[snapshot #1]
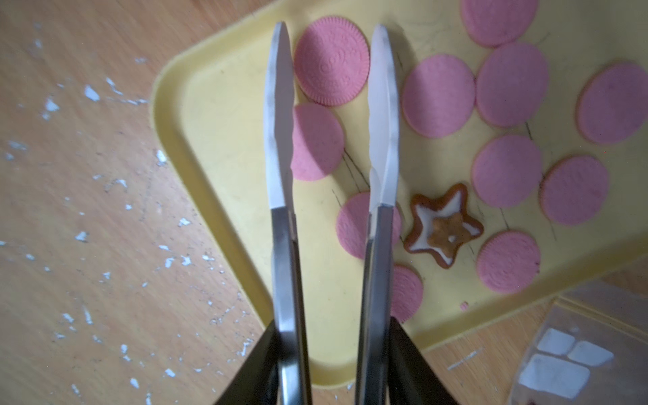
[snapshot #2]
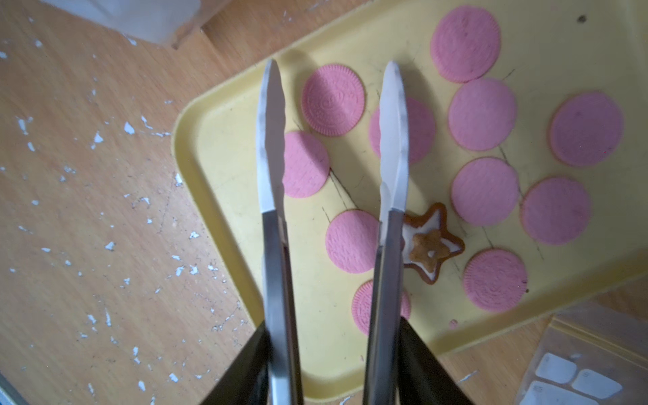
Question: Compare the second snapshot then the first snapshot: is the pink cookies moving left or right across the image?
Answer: Right.

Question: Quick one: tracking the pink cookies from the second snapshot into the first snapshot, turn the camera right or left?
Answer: Right.

